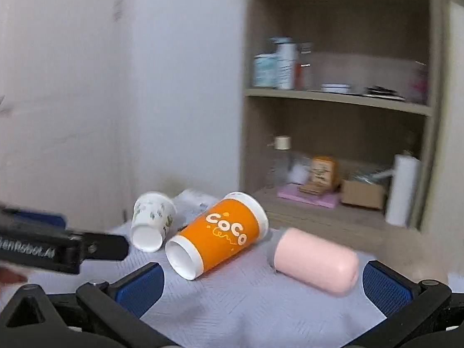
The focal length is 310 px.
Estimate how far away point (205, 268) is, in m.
0.386
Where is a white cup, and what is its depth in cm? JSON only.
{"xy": [150, 218], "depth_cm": 43.5}
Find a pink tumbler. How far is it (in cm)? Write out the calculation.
Location: (316, 255)
Edge pixels: (308, 285), (325, 239)
Size in the image = √((325 − 308)² + (285 − 239)²) = 49 px
Physical size ≈ 6.1 cm
Distance from the camera = focal length × physical size / size in the image = 310 × 6.1 / 49 = 38.6 cm
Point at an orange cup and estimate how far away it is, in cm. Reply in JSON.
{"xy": [220, 234], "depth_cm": 40.0}
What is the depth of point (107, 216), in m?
1.460
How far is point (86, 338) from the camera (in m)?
0.057
